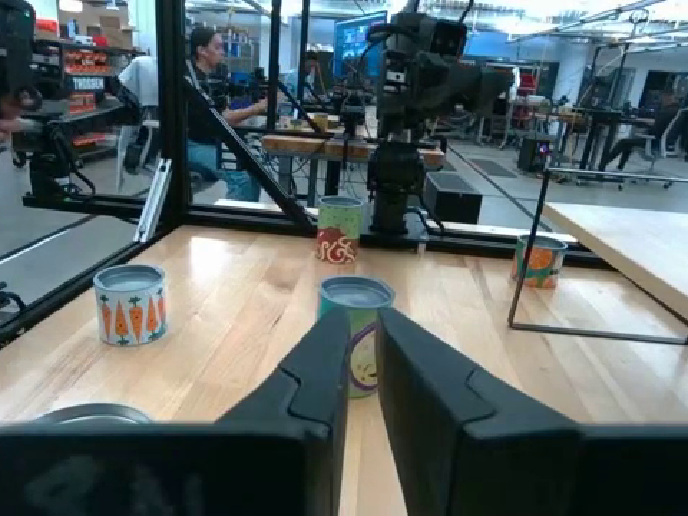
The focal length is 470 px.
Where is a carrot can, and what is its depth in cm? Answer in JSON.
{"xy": [129, 303], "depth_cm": 41.9}
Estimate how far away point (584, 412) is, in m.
0.389
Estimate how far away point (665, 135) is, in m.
4.009
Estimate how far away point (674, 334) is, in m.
0.531
